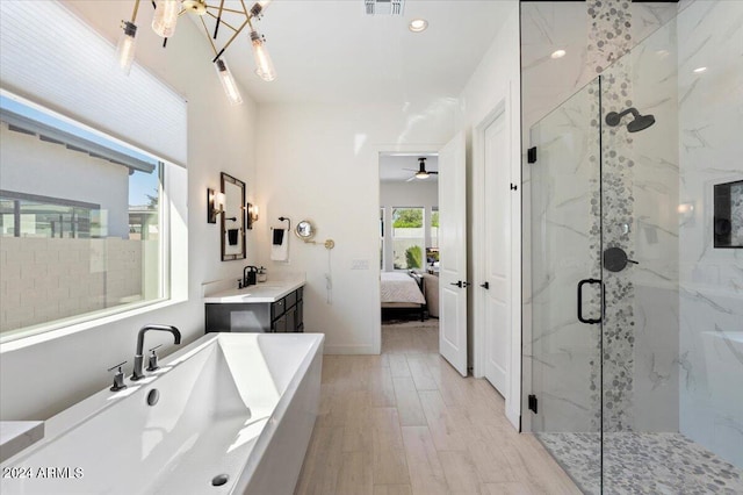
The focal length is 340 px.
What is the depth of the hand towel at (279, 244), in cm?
398.4
